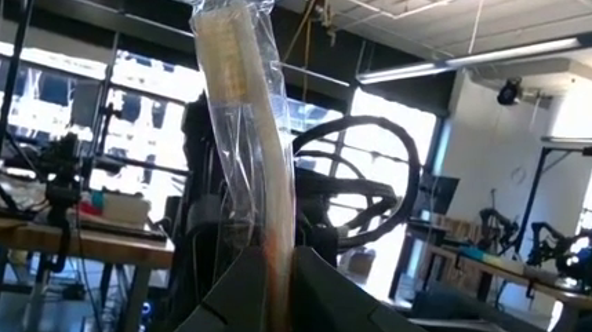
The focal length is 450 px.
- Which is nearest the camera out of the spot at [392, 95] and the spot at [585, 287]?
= spot at [585, 287]
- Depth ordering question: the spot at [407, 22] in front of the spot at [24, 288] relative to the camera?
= No.
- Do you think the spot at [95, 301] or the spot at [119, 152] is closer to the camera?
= spot at [95, 301]
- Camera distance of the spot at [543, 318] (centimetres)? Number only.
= 317
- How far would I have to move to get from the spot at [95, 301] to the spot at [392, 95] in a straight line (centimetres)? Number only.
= 386
